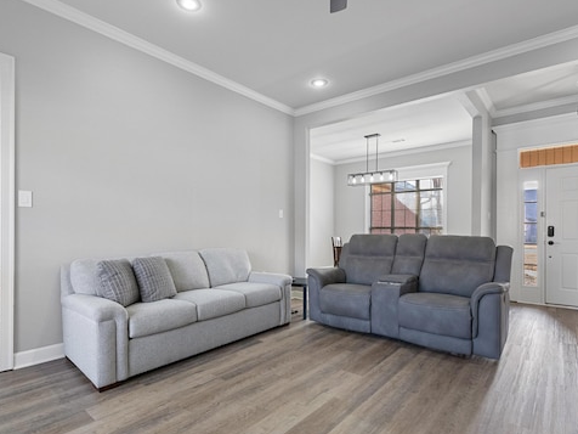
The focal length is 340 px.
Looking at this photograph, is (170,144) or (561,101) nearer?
(170,144)

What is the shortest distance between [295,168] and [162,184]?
2361 millimetres

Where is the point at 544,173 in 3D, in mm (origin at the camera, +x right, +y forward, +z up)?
(3775, 5143, 640)

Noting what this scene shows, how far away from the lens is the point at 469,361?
2871mm

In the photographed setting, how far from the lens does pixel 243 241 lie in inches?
180

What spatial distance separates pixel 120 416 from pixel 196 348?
91 centimetres

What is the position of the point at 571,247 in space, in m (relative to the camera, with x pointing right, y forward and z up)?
(4.00, 4.91, -0.44)

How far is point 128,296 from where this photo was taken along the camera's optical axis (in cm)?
268

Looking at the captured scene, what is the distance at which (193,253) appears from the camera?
3.66 m

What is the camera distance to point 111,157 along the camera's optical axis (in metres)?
3.20

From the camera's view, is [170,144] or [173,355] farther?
[170,144]

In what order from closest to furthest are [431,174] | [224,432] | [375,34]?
1. [224,432]
2. [375,34]
3. [431,174]

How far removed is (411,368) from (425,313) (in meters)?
0.56

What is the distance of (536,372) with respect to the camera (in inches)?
105

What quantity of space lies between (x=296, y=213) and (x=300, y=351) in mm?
2670

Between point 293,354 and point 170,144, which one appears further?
point 170,144

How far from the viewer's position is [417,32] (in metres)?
3.24

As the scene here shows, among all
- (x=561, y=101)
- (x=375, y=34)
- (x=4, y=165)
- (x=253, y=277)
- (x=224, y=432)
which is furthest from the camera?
(x=561, y=101)

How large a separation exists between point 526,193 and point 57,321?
6184 mm

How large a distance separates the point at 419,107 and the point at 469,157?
9.02ft

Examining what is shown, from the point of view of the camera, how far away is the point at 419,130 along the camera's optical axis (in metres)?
6.46

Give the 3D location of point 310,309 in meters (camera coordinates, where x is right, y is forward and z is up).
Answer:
(0.24, 3.90, -1.06)

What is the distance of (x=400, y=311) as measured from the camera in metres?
3.22
